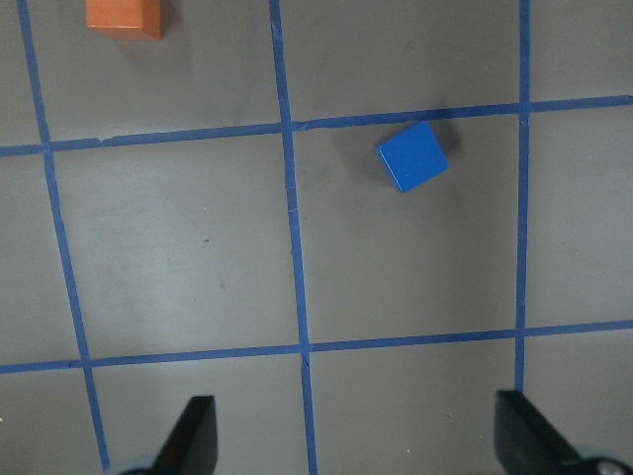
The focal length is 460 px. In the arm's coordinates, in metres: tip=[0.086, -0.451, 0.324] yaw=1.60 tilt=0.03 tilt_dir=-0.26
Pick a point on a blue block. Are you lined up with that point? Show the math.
Blue block: pixel (411, 155)
Spot straight below the gripper: (333, 248)
Error right in the image ≈ 0.072 m
Error up in the image ≈ 0.094 m
Image right, in the arm's axes = (cos(yaw), sin(yaw)) = (cos(1.60), sin(1.60)) = (-0.029, 1.000)
Image up, in the arm's axes = (-sin(yaw), cos(yaw)) = (-1.000, -0.029)
Move = error right * image right + error up * image up = 0.072 * (-0.029, 1.000) + 0.094 * (-1.000, -0.029) = (-0.096, 0.069) m
New position = tip + move = (0.086, -0.451) + (-0.096, 0.069) = (-0.010, -0.382) m
Distance to move = sqrt((-0.096)^2 + 0.069^2) = 0.118 m
Lined up (within 0.02 m)? 0.118 >= 0.02, so no
